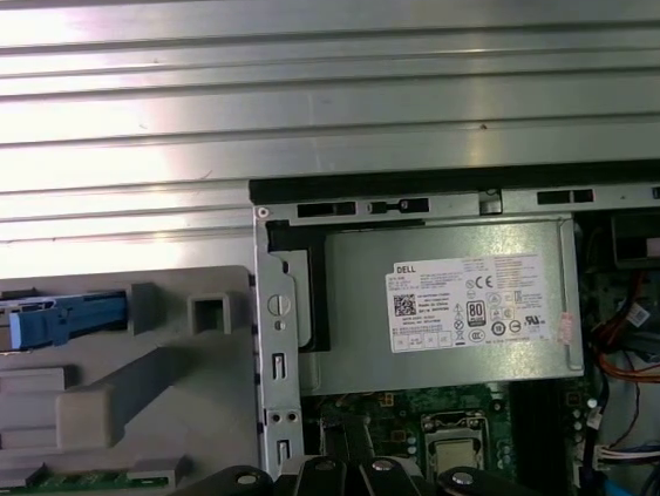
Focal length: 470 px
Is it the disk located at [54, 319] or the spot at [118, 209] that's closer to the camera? The disk located at [54, 319].
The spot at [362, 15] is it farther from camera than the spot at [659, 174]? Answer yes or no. Yes.
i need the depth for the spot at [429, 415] 35.6 cm.
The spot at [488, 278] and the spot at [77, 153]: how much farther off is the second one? 14.9 cm.
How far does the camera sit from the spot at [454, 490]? 10.0 cm.
